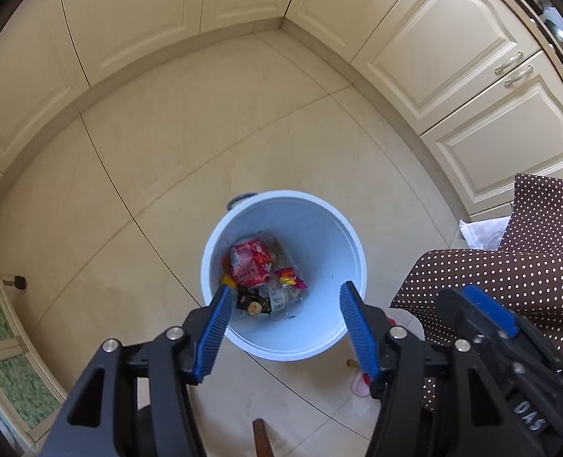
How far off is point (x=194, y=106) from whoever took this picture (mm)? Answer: 606 mm
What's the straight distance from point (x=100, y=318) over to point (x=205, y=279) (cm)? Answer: 41.7 cm
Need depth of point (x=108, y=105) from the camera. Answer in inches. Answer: 20.5 in
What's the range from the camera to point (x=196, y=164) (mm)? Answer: 571 mm
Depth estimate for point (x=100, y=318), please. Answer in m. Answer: 0.416 m
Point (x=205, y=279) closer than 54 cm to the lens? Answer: yes
